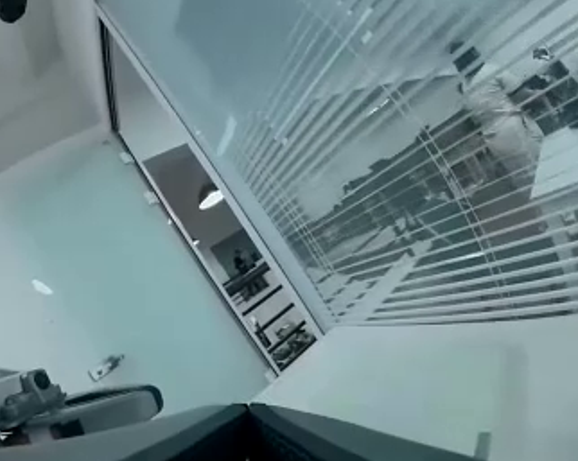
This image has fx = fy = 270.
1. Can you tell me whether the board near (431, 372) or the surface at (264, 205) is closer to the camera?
The board near (431, 372)
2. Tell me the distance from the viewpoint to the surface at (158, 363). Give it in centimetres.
About 127.5 centimetres
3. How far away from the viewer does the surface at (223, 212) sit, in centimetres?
About 407.2 centimetres
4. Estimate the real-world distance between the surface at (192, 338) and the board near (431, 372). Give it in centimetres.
About 137.4 centimetres
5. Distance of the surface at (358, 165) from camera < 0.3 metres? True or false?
False
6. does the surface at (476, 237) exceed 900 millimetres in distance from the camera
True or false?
False
